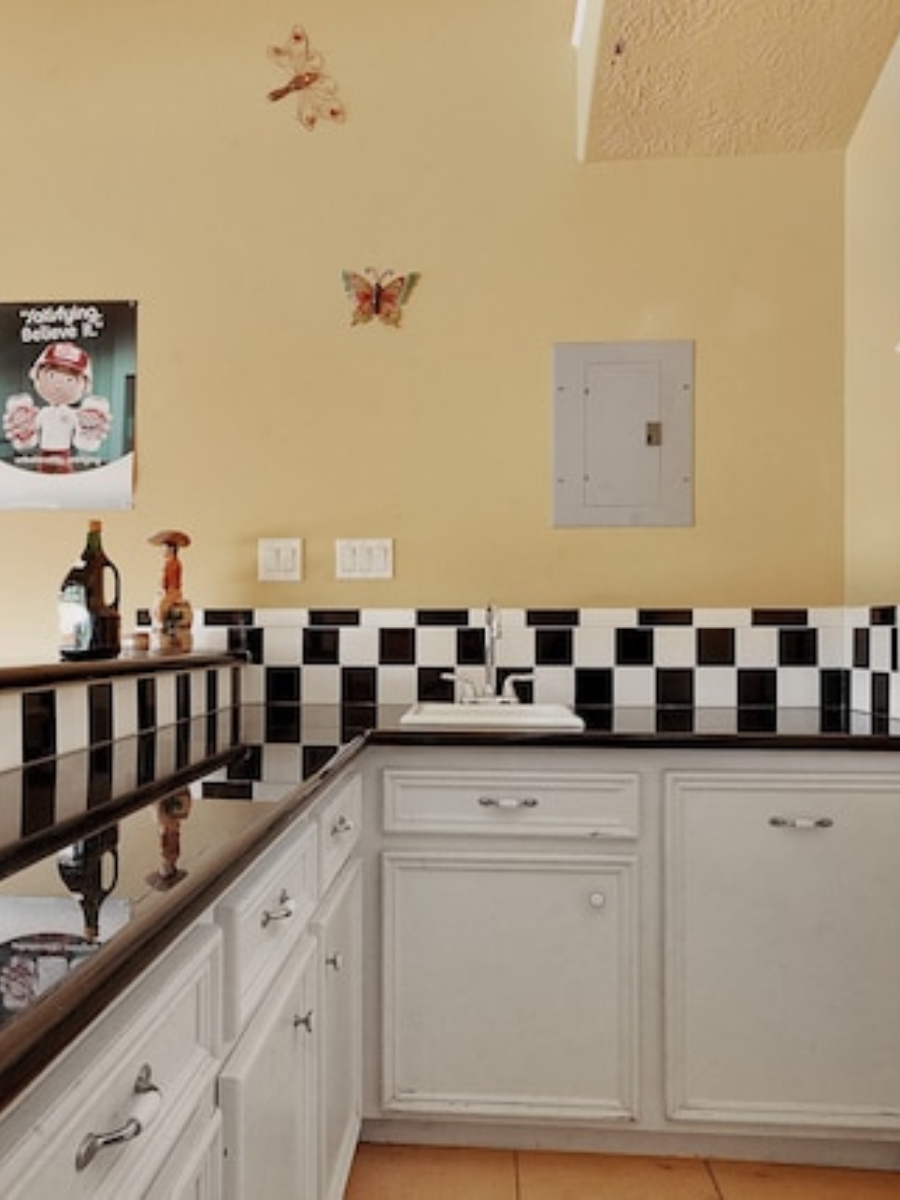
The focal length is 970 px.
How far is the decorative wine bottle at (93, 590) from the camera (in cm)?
173.9
